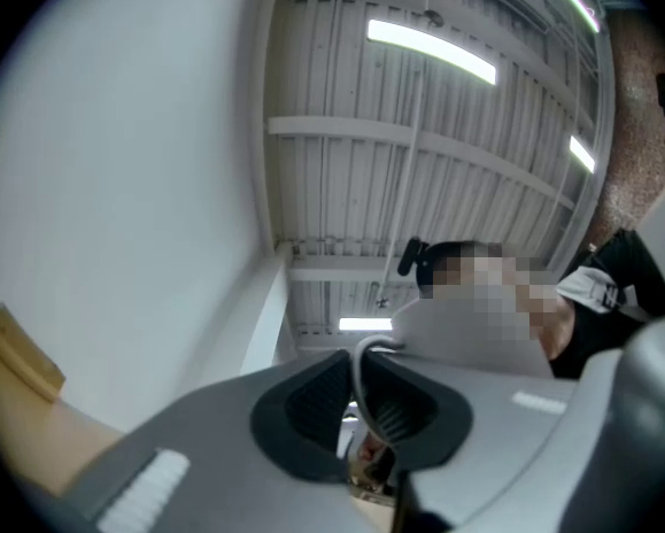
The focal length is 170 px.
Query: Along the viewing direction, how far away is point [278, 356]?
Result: Approx. 2.204 metres
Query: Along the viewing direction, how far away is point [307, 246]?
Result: Approx. 2.110 metres
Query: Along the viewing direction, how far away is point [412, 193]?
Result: Approx. 1.720 metres
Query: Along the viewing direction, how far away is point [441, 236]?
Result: Approx. 2.000 metres
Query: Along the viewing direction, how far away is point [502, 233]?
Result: Approx. 1.911 metres
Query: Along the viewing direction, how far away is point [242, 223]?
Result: Approx. 1.286 metres
